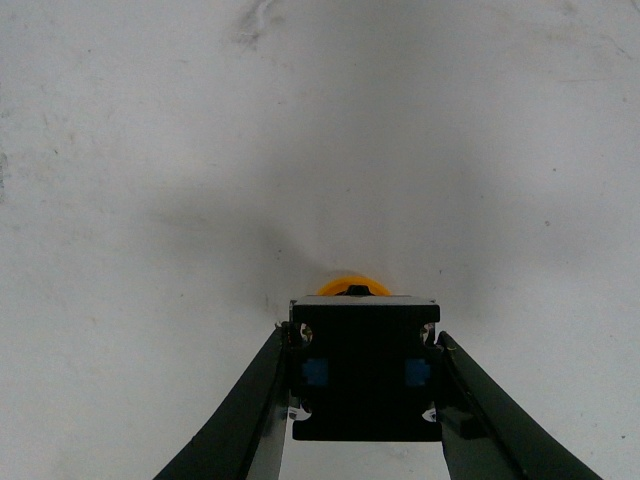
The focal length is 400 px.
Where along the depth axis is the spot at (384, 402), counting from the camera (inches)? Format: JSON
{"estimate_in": 3.5}
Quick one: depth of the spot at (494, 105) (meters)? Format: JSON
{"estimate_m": 0.167}
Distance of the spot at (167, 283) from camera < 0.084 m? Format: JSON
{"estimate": false}
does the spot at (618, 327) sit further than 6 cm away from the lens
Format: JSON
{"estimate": true}
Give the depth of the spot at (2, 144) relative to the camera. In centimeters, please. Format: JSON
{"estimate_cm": 17.3}
